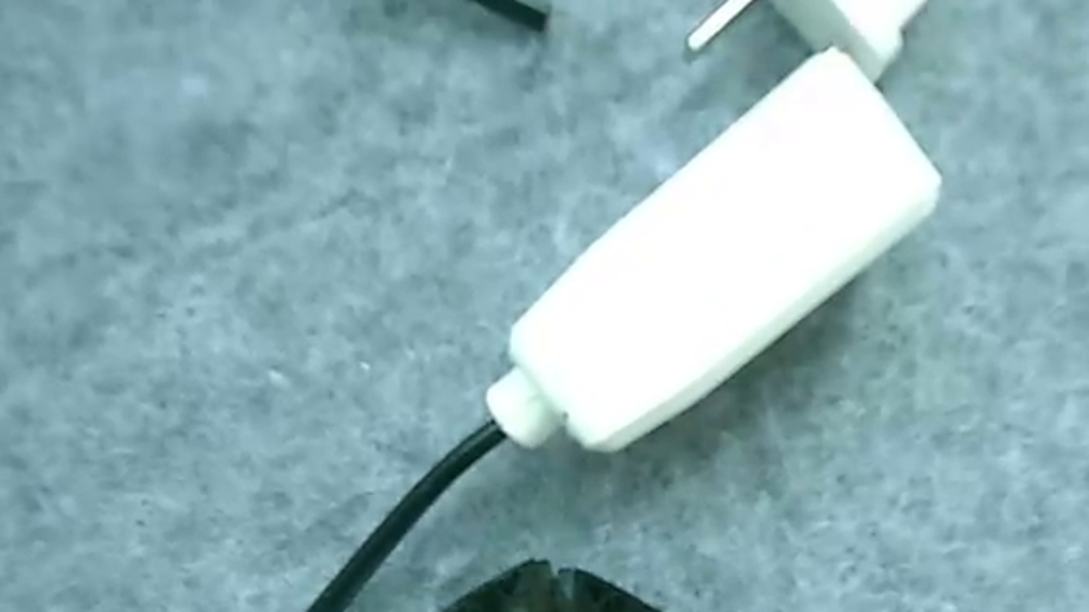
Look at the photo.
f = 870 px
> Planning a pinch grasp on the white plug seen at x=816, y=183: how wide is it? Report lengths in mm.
21 millimetres
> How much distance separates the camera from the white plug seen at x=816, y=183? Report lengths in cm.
9.4 centimetres
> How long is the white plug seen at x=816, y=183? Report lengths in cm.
5.7 centimetres
